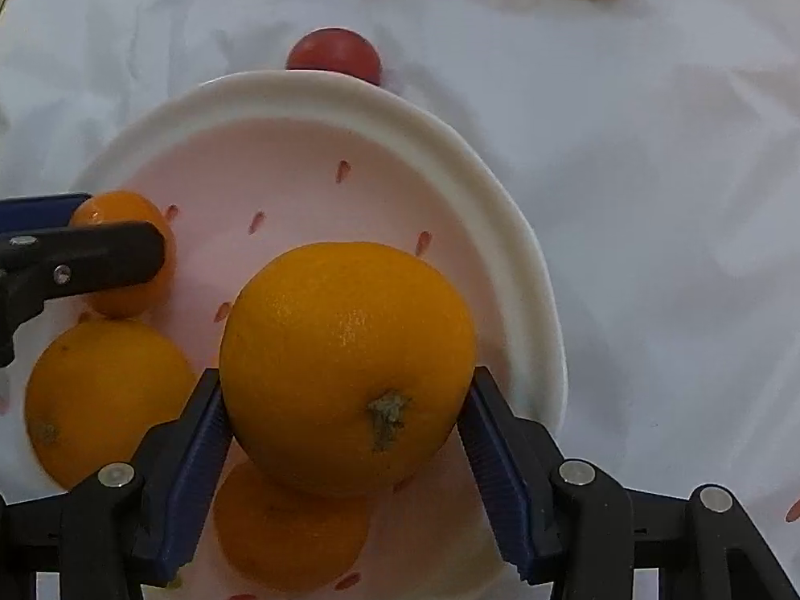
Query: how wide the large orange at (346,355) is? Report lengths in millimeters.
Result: 53 mm
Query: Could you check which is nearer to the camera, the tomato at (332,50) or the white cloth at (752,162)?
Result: The white cloth
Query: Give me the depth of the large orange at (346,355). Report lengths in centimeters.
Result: 9.3 cm
